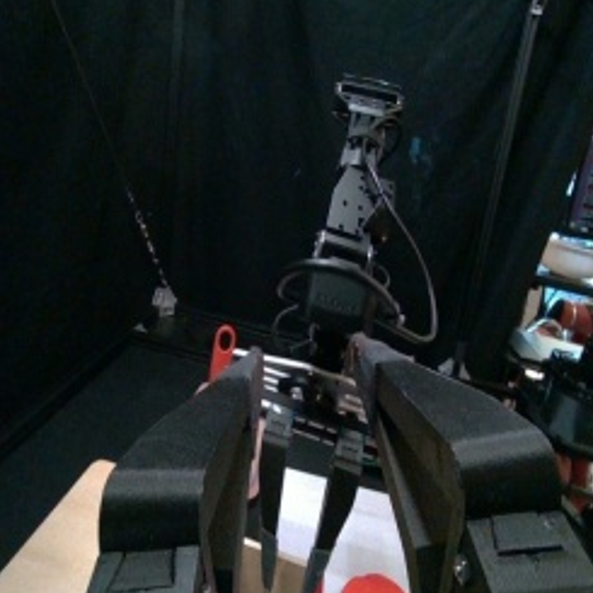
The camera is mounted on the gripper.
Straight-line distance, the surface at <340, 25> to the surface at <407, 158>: 26.5cm.
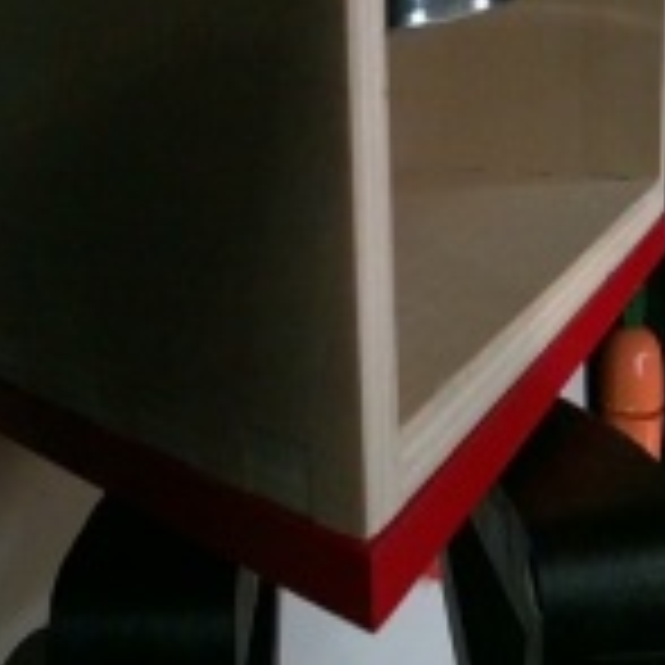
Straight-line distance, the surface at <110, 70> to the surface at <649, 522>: 6.5cm.
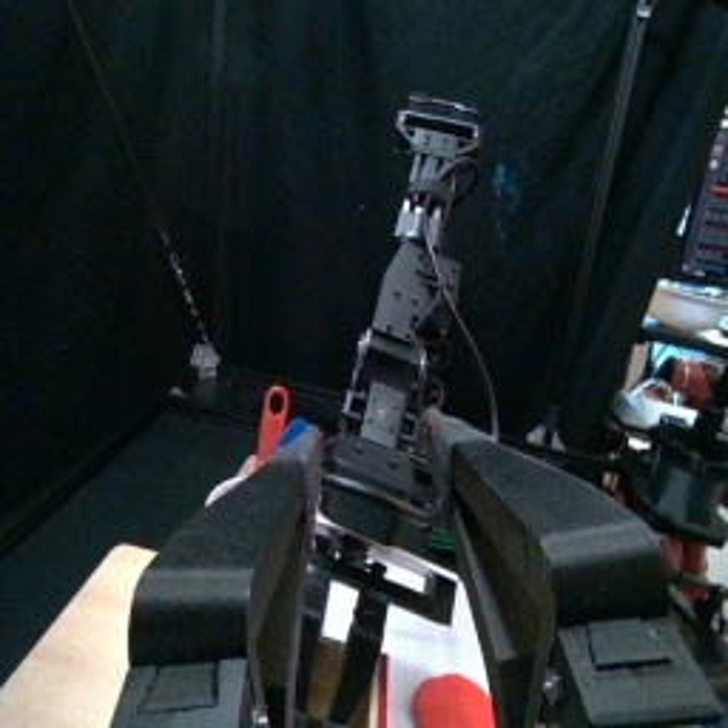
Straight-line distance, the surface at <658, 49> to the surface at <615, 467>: 56.6cm.
